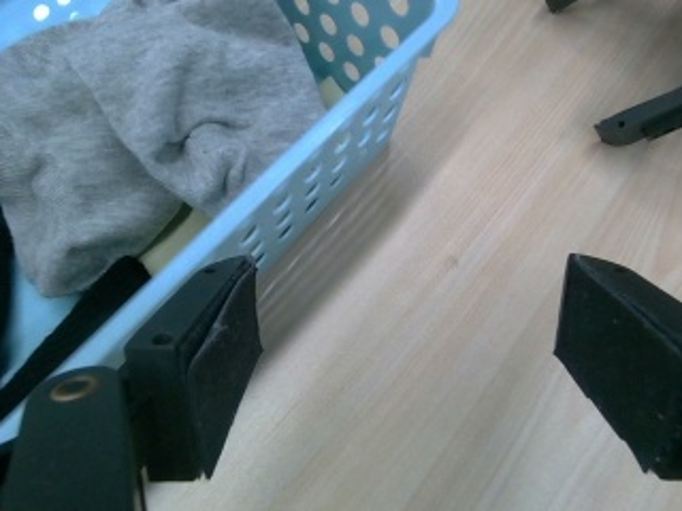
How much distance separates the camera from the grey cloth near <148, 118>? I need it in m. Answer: Roughly 0.157 m from the viewpoint.
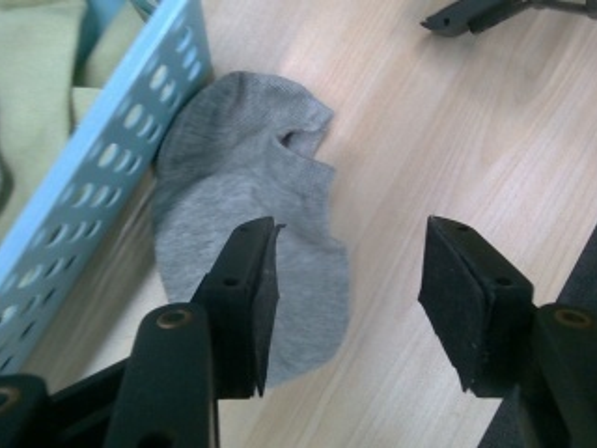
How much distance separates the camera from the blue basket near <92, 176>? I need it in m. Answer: Roughly 0.127 m from the viewpoint.
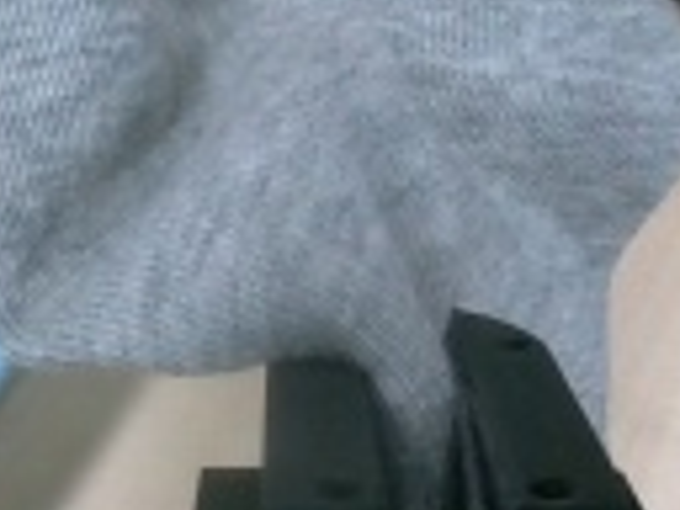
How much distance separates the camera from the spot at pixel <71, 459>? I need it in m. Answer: Roughly 0.238 m from the viewpoint.
